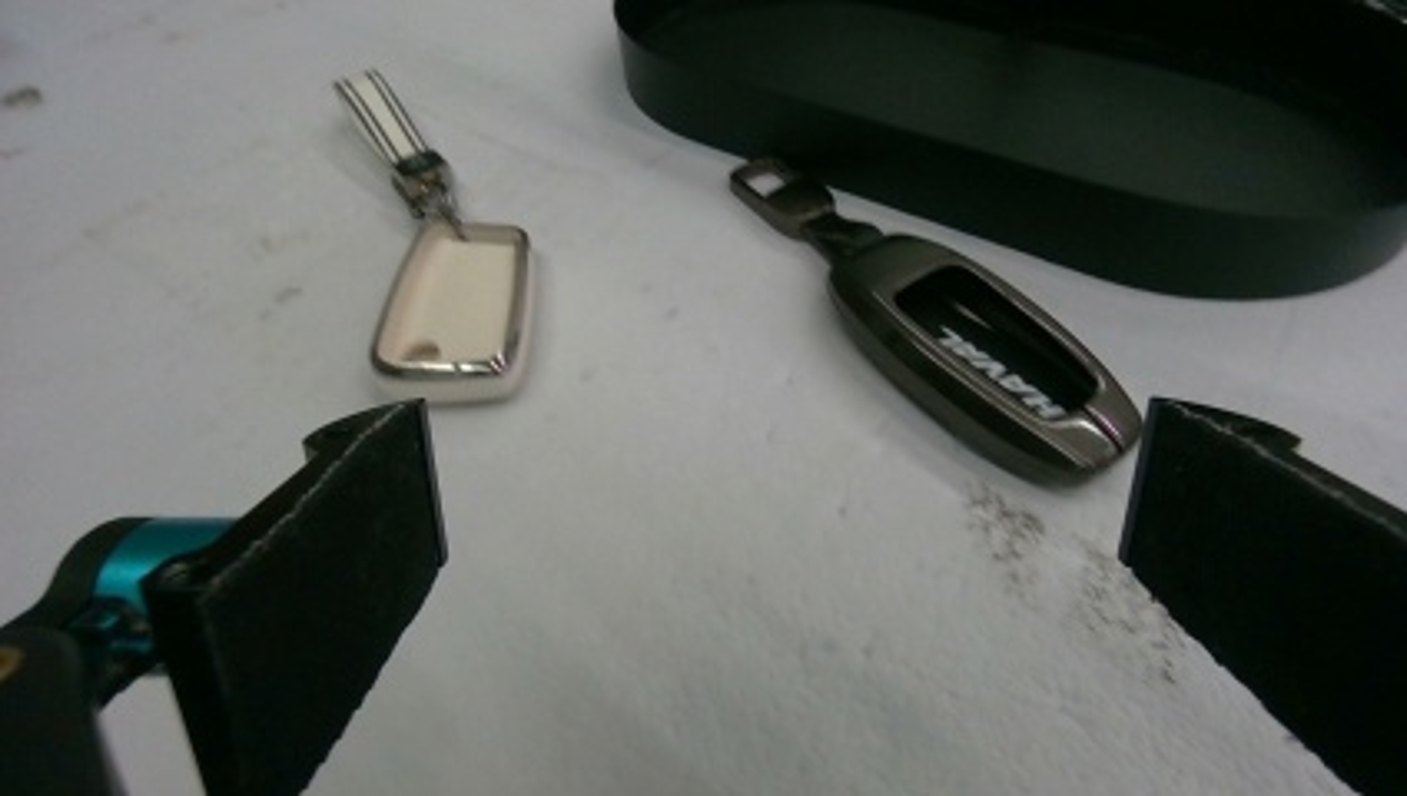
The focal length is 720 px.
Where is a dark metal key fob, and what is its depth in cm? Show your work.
Location: (963, 343)
Edges: (885, 372), (969, 260)
Size in pixels = sqrt((969 - 885)^2 + (372 - 260)^2) = 140 px
True size ≈ 3.9 cm
Depth = focal length * true size / size in pixels = 720 * 3.9 / 140 = 20.1 cm
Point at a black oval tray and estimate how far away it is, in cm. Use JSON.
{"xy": [1159, 140], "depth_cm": 25.4}
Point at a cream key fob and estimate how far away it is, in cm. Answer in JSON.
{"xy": [456, 316], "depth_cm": 20.7}
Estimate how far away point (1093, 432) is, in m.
0.167
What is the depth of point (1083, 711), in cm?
13.7
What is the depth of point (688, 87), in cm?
25.9
